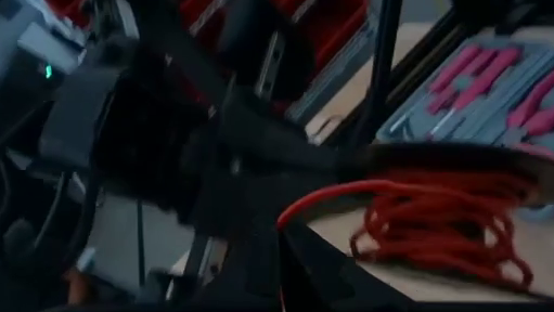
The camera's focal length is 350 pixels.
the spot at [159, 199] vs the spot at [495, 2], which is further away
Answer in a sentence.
I think the spot at [495, 2].
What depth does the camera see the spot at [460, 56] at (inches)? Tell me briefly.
About 20.6 inches from the camera.
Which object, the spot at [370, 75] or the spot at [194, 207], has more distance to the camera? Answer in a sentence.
It would be the spot at [370, 75].
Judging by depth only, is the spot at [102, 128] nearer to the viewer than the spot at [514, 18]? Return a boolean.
true
